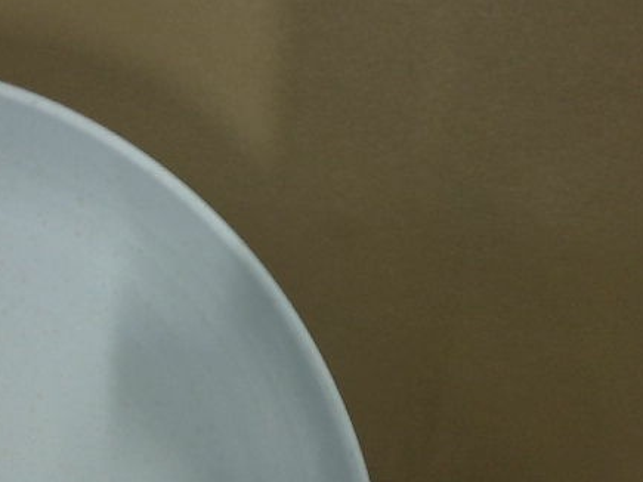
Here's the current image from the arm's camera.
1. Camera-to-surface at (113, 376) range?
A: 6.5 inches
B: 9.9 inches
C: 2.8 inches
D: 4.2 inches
A
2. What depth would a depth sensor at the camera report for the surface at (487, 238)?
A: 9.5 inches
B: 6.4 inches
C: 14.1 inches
B
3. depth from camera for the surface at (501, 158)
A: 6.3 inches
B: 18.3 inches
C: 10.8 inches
A
